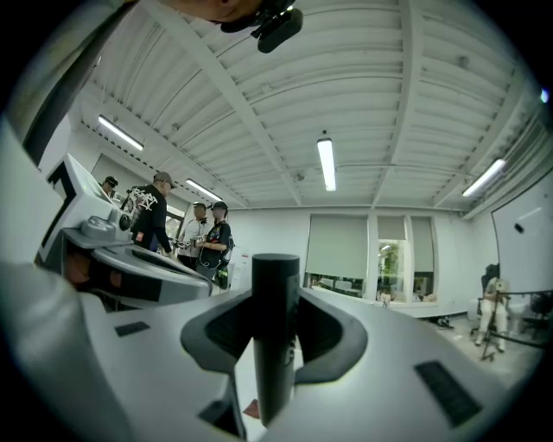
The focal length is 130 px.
> Locate a strip light with one point.
<327, 164>
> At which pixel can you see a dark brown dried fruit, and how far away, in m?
I can't see the dark brown dried fruit here.
